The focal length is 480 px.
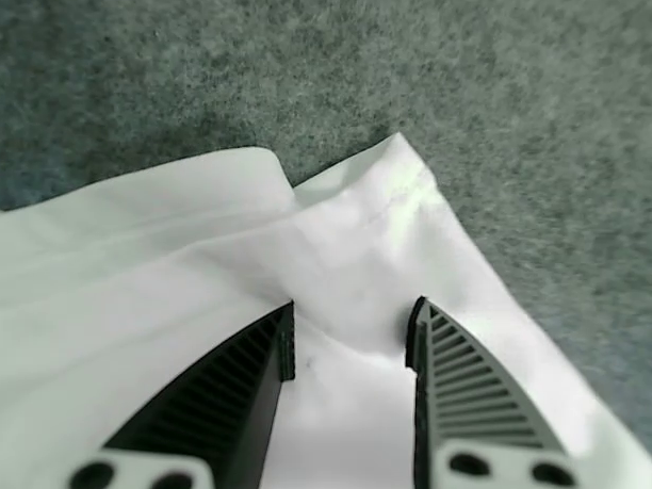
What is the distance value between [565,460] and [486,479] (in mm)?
15

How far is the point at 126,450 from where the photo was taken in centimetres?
8.0

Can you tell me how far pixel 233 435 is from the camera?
0.088 m

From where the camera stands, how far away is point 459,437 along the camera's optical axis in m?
0.082

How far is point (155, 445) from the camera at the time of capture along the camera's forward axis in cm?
8.3

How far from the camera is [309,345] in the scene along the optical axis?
0.503 ft

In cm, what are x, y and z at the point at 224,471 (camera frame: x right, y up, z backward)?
(-1.7, -3.7, -8.0)

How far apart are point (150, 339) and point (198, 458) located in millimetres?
66

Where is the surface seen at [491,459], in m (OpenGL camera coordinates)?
(0.025, -0.032, -0.074)

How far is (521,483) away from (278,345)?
65mm

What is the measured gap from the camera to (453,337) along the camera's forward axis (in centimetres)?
11.4

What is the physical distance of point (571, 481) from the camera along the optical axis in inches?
2.91

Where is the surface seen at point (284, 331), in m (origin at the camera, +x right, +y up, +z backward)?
(-0.011, -0.023, -0.127)

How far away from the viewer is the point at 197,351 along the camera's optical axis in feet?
0.469

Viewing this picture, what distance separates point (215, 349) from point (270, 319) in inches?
0.80

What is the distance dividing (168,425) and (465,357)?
0.203ft

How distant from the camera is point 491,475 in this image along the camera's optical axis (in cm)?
7.2
